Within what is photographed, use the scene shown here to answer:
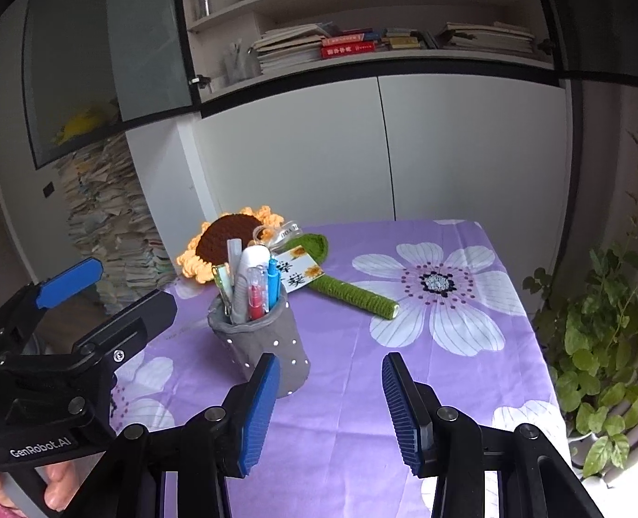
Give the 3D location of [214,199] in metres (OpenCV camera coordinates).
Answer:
(-0.327, -0.192, 0.846)

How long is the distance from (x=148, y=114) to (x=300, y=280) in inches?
22.99

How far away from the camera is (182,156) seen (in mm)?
718

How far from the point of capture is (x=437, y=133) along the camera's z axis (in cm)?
61.3

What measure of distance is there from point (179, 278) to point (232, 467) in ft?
1.741

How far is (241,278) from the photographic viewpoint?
21.7 cm

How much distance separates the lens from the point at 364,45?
0.556 m

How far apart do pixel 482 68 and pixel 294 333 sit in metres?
0.743

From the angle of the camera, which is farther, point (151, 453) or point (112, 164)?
point (112, 164)

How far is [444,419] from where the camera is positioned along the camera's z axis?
67mm

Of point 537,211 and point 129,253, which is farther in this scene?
point 129,253

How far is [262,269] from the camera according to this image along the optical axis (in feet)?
0.692

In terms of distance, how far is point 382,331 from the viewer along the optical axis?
30.6cm

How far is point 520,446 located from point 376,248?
428 mm

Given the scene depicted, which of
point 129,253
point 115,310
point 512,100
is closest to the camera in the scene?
point 512,100

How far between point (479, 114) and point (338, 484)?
761mm

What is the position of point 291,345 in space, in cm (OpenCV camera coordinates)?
(-2.4, 7.4, 23.7)

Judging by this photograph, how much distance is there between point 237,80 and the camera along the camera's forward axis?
2.212 ft

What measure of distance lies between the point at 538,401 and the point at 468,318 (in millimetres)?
132

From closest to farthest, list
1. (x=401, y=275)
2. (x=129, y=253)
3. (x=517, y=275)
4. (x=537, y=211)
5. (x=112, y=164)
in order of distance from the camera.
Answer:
(x=401, y=275) < (x=537, y=211) < (x=517, y=275) < (x=112, y=164) < (x=129, y=253)

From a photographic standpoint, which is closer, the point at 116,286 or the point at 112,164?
the point at 112,164

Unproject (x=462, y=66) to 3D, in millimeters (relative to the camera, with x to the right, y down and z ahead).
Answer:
(343, -488, 523)

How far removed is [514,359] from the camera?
22.5cm
